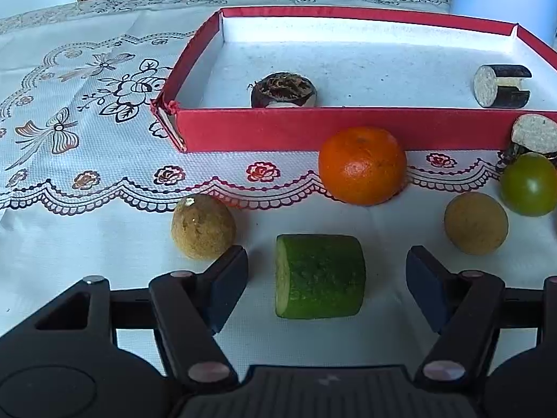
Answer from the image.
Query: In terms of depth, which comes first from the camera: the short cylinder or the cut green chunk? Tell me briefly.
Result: It's the cut green chunk.
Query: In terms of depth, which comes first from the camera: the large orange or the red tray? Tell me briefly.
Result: It's the large orange.
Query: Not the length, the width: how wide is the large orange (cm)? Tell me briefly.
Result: Close to 4.4 cm.
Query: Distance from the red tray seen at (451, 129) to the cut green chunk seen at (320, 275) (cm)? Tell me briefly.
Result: Straight line: 13.5 cm.
